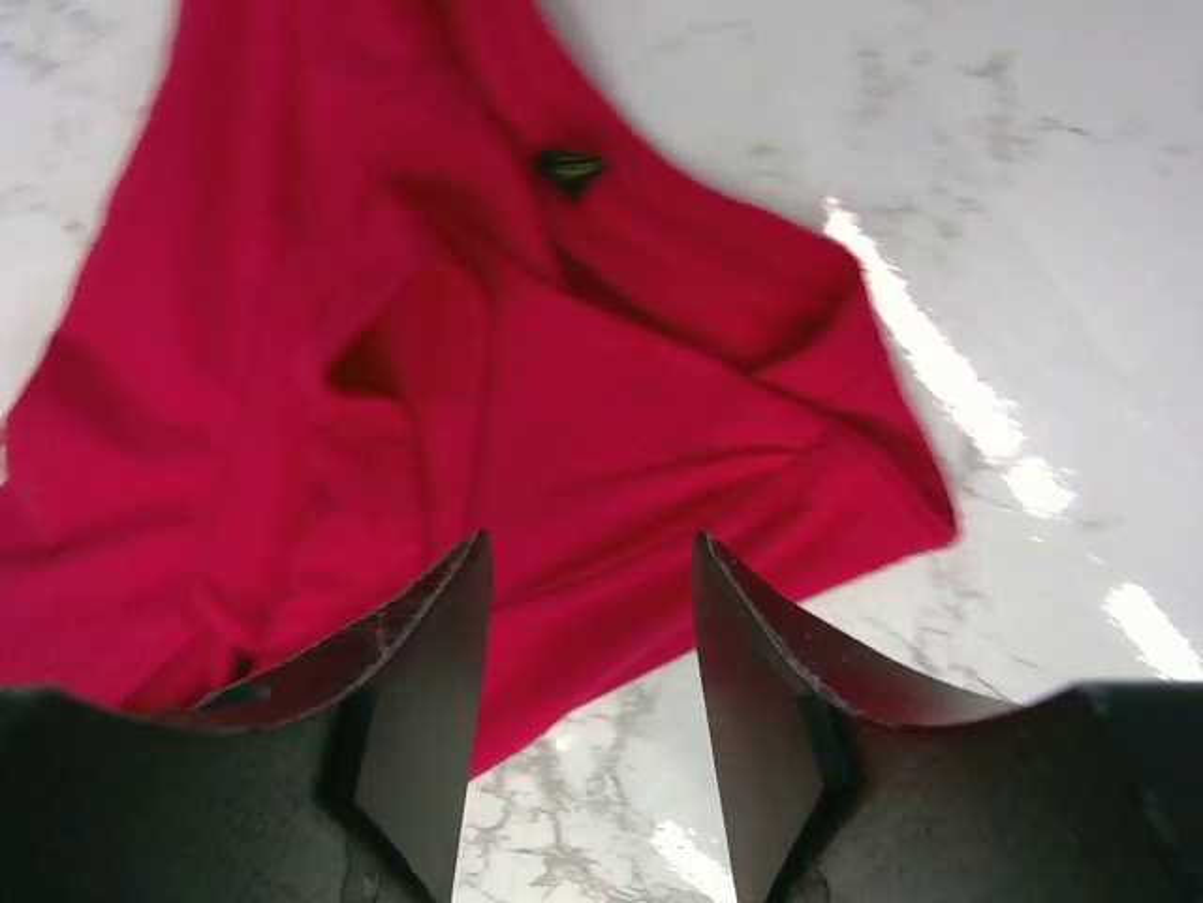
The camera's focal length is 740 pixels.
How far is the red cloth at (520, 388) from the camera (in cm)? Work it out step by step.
Real size ≈ 27.1 cm
Edge pixels: (69, 310), (931, 459)
Size in pixels = √((931 − 69)² + (459 − 310)²) = 875 px
Depth = focal length × real size / size in pixels = 740 × 27.1 / 875 = 22.9 cm
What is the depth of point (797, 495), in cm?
21.7
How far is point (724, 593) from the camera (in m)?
0.11
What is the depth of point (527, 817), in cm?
29.2
